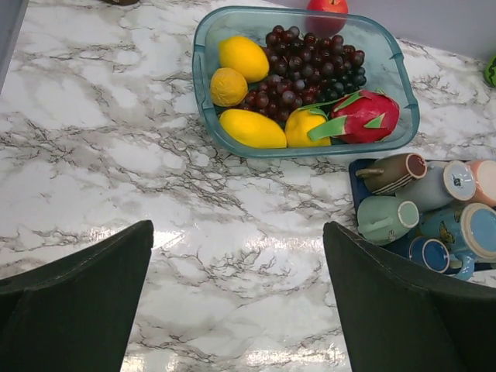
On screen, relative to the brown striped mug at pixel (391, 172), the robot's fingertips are lower.
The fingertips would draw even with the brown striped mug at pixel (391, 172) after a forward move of 25 cm.
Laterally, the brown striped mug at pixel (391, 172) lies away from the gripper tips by 23 cm right.
